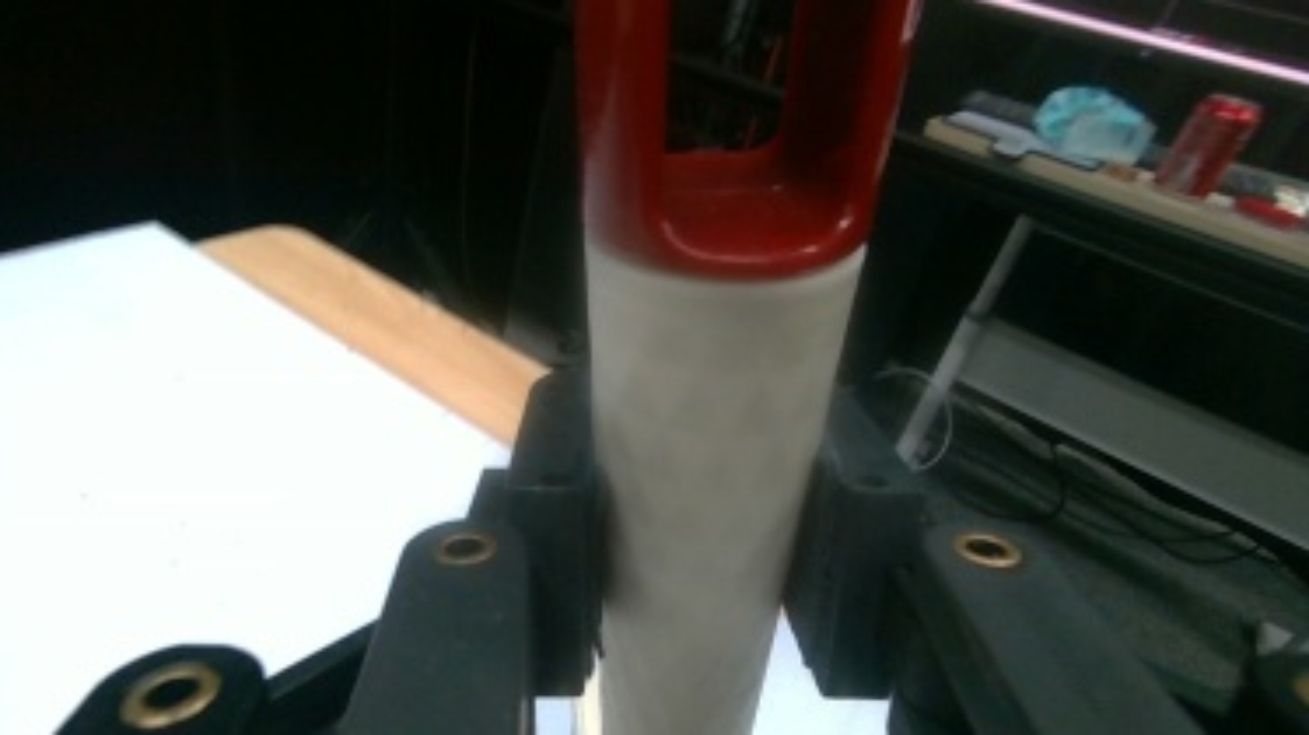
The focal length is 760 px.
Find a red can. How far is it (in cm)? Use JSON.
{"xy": [1205, 138], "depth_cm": 87.6}
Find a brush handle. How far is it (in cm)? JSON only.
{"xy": [722, 446], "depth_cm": 7.7}
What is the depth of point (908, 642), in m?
0.08
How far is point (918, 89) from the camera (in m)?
1.51
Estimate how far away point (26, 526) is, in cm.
29.2
